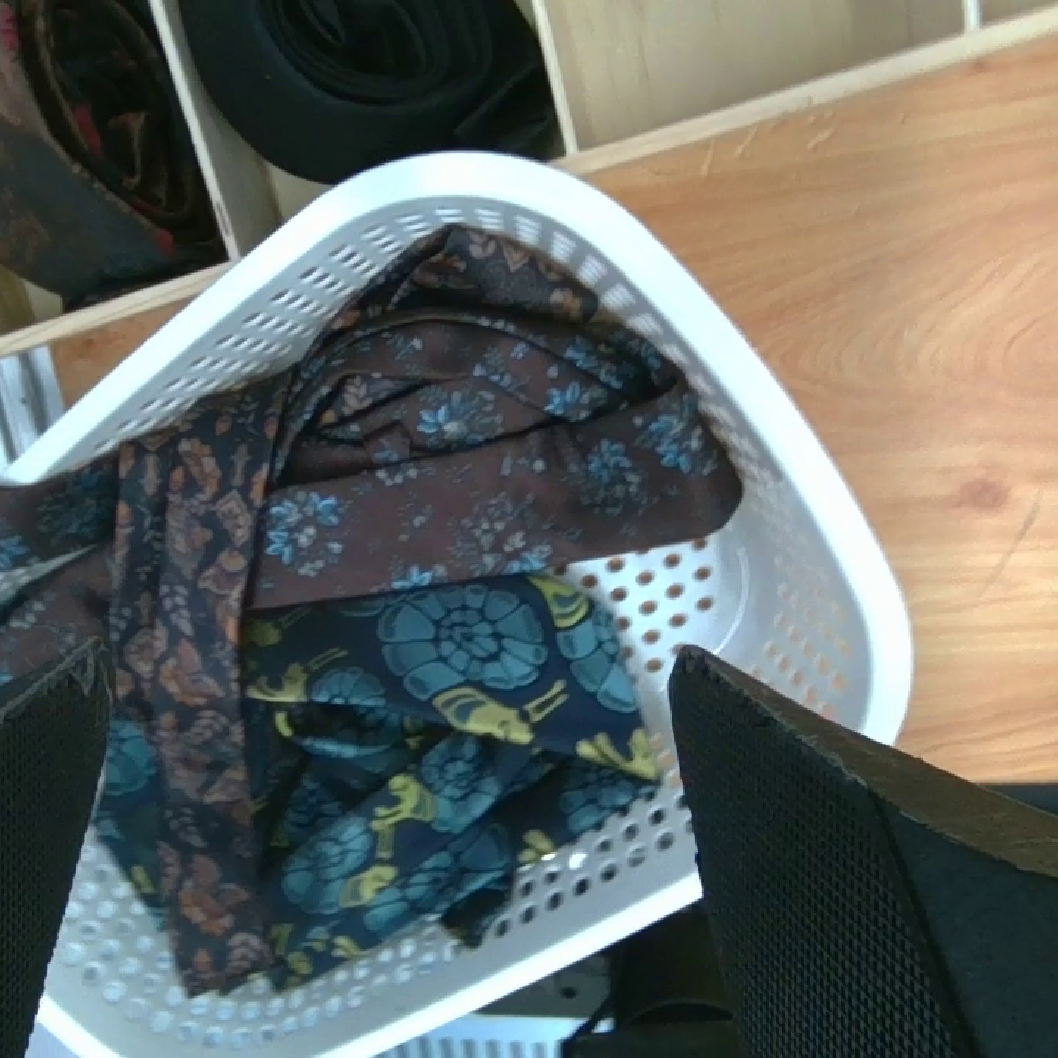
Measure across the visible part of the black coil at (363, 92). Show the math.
Physical size: about 10.9 cm
Opposite edges: (204, 92), (550, 92)
Size in pixels = 550 - 204 = 346 px
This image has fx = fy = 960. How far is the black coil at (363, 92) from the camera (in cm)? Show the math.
Depth = focal length * physical size / size in pixels = 960 * 10.9 / 346 = 30.2 cm
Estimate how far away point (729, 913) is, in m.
0.120
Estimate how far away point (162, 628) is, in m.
0.345
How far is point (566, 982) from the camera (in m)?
0.422
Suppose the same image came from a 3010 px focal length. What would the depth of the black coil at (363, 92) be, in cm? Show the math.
Depth = focal length * physical size / size in pixels = 3010 * 10.9 / 346 = 94.8 cm
